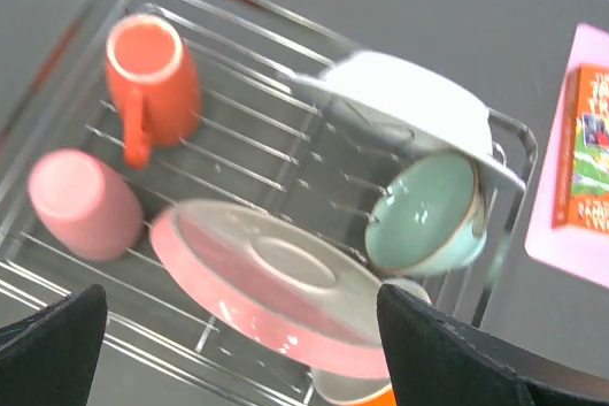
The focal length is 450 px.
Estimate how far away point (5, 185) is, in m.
0.444
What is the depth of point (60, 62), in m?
0.476
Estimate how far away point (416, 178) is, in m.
0.414
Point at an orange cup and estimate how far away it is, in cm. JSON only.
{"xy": [152, 74], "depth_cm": 34.4}
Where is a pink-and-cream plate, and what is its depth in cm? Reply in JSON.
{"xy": [276, 286], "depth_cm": 27.7}
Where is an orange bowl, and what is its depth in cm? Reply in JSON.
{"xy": [361, 396], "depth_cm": 31.9}
